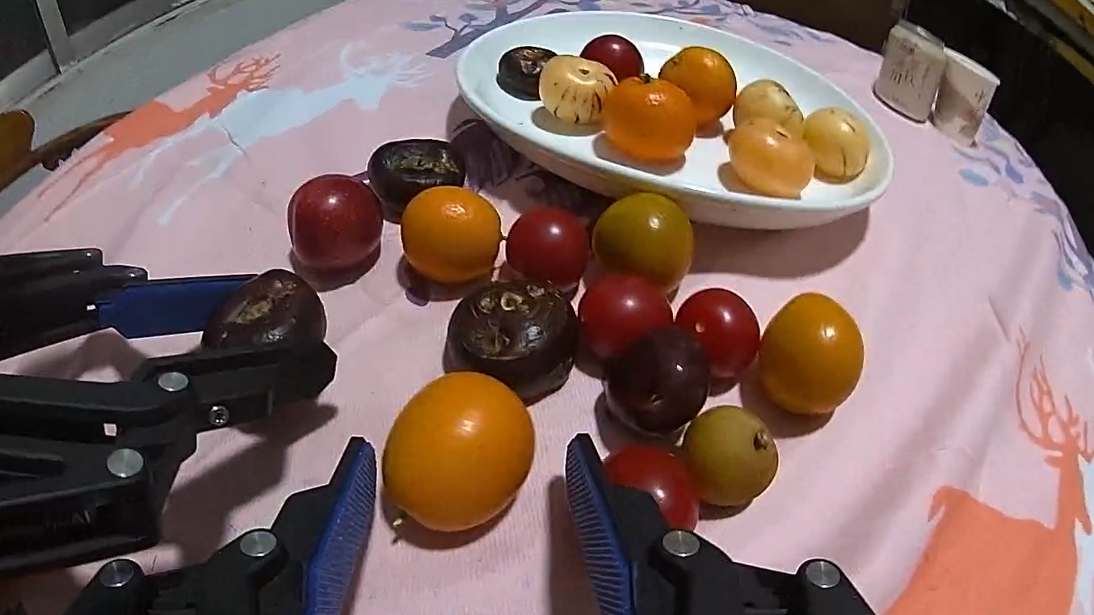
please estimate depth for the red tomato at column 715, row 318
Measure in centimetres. 14.0
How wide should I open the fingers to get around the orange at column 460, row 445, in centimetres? 3.4
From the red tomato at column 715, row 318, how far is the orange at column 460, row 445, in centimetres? 8.7
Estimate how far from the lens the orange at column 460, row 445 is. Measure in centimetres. 11.0
